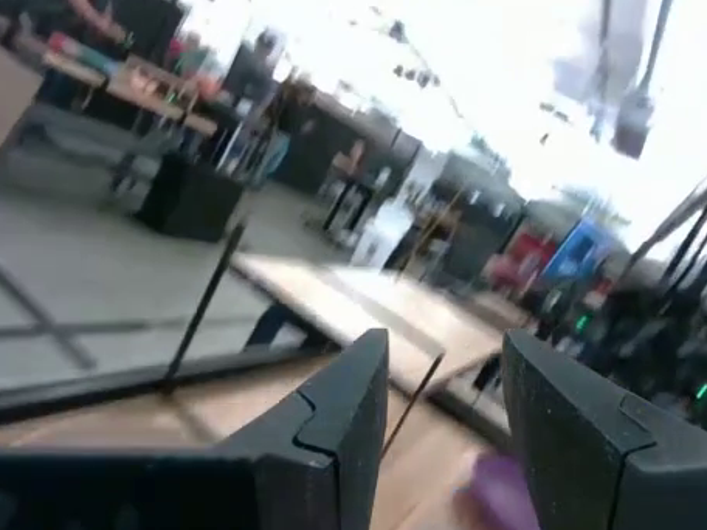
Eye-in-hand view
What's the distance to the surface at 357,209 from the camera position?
5334 mm.
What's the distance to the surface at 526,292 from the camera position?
2083 mm.
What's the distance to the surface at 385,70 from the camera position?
4903 mm.
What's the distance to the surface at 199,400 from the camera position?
492 mm.
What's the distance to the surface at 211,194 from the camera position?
3819 mm.
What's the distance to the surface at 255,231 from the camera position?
4774 mm.
